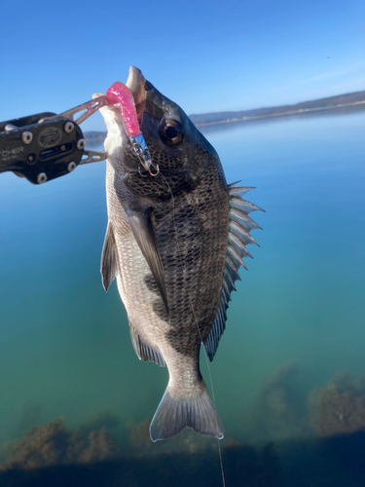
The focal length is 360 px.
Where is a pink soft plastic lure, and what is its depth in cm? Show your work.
Location: (131, 124)
Endpoints: (115, 82), (153, 175)
Size in pixels = sqrt((153 - 115)^2 + (175 - 82)^2) = 100 px
True size: about 6.5 cm
Distance = focal length * true size / size in pixels = 360 * 6.5 / 100 = 23.4 cm
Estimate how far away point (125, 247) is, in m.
0.316
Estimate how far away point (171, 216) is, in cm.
29.7
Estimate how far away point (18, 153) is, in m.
0.193
